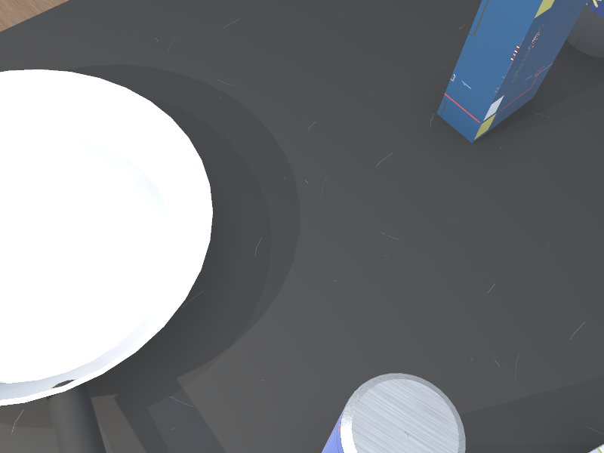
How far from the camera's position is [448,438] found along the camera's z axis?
0.283 meters

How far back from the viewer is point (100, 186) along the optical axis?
48.4cm

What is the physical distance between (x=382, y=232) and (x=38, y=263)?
23.5 cm

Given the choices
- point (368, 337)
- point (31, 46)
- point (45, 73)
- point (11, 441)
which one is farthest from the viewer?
point (31, 46)

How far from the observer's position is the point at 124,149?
1.628ft

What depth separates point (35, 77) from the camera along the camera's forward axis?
1.577 ft

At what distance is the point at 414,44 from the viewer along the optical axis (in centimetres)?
59.6

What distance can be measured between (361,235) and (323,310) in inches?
2.61

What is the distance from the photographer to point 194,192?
0.453 meters

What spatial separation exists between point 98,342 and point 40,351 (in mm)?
34

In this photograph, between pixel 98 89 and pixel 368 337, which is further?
pixel 98 89

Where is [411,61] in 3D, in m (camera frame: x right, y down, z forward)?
(0.093, -0.141, 0.585)

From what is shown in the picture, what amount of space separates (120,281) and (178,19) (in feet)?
0.831

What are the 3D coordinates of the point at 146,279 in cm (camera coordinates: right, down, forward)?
(-10.2, 3.5, 45.0)

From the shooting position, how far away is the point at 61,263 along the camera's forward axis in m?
0.450

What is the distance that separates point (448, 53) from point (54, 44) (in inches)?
13.00

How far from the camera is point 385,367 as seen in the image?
43.9 centimetres

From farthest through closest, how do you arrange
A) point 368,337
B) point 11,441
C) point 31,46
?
point 31,46, point 368,337, point 11,441

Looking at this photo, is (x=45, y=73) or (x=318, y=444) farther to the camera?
(x=45, y=73)

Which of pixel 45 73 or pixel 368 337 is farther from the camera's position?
pixel 45 73

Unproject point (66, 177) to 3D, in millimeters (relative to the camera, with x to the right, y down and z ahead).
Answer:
(-167, -34, 485)

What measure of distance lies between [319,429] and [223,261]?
0.130m

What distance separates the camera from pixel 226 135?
524 mm
